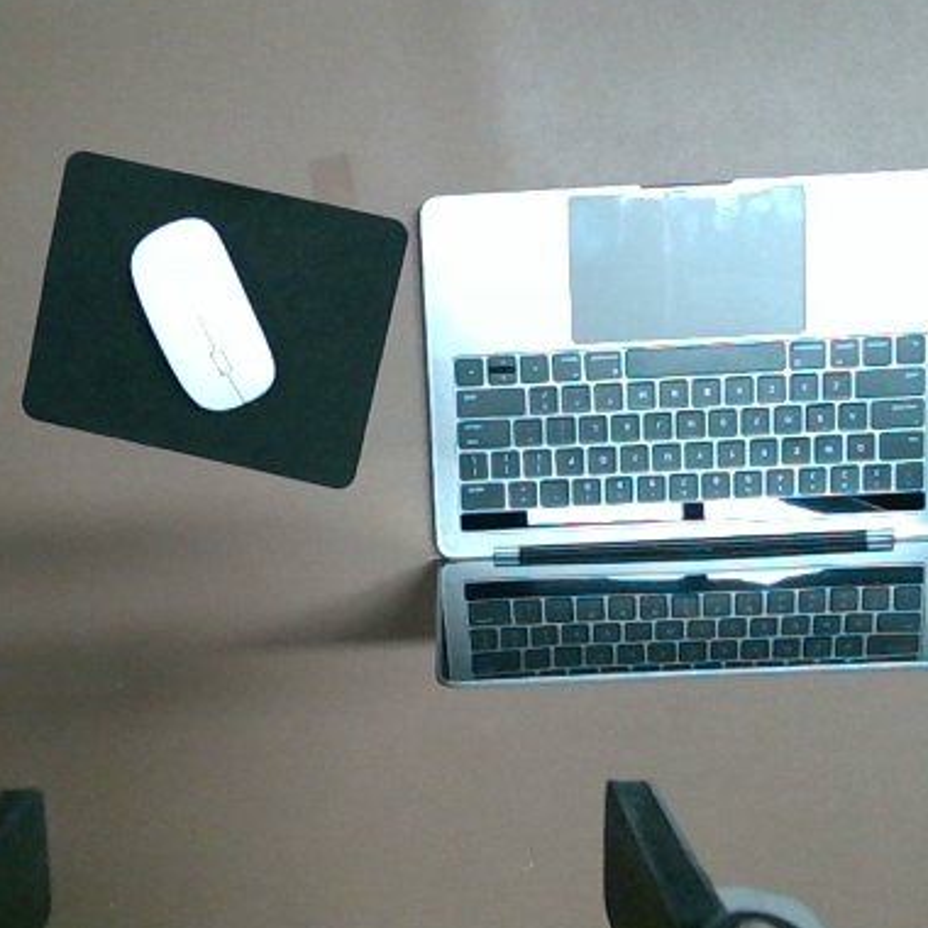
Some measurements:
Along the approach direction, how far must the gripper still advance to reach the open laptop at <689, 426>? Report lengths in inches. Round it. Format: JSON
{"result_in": 15}

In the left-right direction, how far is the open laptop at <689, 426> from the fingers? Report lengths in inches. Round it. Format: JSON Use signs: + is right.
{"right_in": 7}

